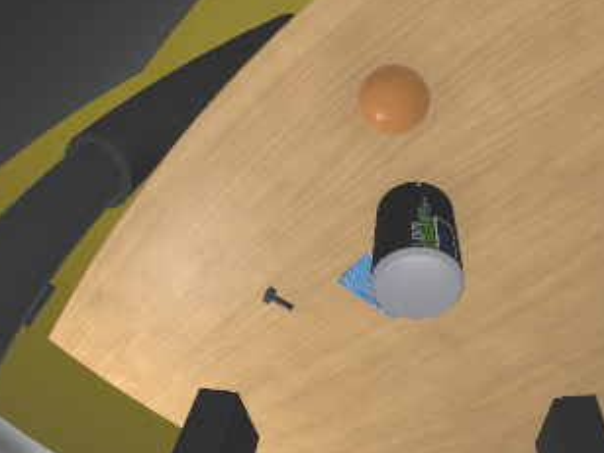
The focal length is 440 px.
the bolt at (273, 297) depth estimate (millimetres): 488
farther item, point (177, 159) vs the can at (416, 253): point (177, 159)
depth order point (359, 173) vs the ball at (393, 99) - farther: point (359, 173)
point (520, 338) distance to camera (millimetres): 479
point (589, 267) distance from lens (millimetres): 403
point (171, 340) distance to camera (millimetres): 596
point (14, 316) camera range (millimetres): 266
